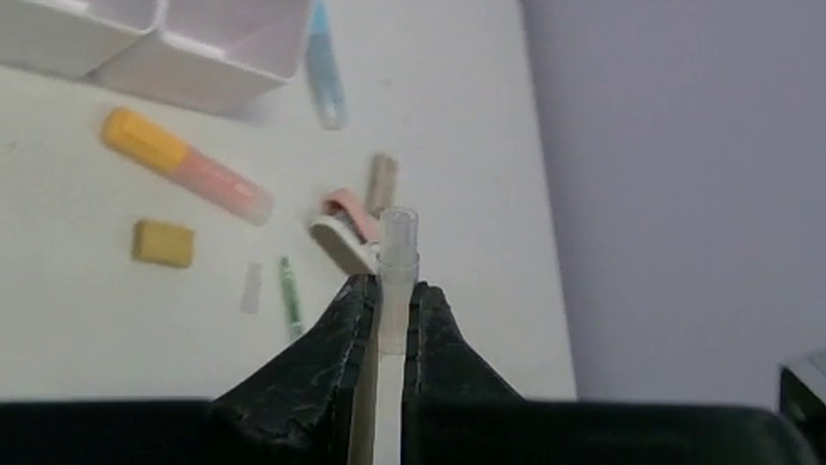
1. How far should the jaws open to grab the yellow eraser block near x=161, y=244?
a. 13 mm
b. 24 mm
b.
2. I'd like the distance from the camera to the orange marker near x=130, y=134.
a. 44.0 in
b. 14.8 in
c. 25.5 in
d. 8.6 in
b.
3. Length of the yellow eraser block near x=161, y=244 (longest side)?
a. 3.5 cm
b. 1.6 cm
a.
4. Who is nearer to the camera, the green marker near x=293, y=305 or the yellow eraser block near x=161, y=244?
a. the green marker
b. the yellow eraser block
b.
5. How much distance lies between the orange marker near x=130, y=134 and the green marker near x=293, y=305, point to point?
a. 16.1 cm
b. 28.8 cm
a.
